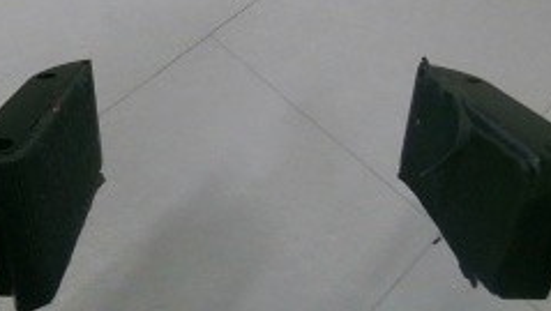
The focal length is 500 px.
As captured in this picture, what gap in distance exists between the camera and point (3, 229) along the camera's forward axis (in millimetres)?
76

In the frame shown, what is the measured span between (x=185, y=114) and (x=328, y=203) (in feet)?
0.164

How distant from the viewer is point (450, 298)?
5.26 inches

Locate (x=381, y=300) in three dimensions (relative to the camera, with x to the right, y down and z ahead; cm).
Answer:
(2.6, 3.7, 13.2)

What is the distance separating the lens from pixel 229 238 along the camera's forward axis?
5.30 inches

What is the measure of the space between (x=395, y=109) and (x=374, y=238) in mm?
42

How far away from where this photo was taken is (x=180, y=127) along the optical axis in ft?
0.487

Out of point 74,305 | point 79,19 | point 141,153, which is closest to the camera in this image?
point 74,305

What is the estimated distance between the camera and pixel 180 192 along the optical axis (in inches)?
5.48

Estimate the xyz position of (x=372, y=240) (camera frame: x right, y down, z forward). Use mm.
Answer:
(25, 23, 138)

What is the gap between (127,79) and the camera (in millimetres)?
154

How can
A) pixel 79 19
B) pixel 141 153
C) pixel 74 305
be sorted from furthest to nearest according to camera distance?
pixel 79 19
pixel 141 153
pixel 74 305

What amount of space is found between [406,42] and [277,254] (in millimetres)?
84

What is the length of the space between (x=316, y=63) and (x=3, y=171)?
0.111 m

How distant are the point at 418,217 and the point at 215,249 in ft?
0.185

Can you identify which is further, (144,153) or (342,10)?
(342,10)

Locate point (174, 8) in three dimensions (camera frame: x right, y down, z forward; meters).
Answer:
(-0.035, -0.051, 0.169)

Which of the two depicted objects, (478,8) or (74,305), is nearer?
(74,305)

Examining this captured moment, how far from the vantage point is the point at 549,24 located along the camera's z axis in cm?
17.6

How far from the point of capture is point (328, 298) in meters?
0.130

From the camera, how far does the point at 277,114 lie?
153 mm
